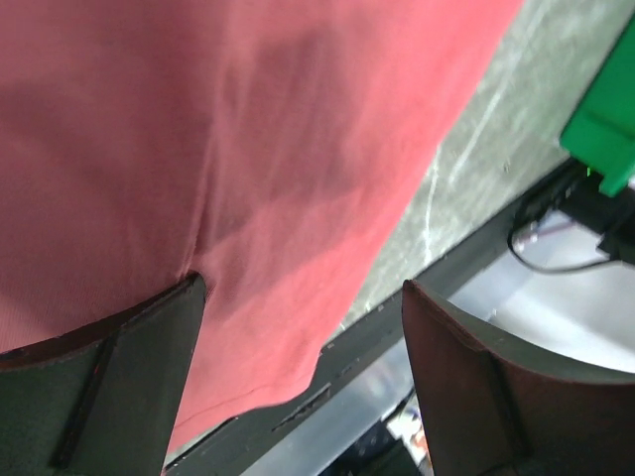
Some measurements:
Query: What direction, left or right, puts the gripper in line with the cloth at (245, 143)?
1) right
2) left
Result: 2) left
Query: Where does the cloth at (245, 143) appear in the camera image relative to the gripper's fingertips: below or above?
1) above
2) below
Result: 1) above
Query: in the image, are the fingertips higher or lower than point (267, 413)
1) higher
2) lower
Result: 1) higher
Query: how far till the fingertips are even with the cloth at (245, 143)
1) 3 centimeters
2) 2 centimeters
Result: 2) 2 centimeters
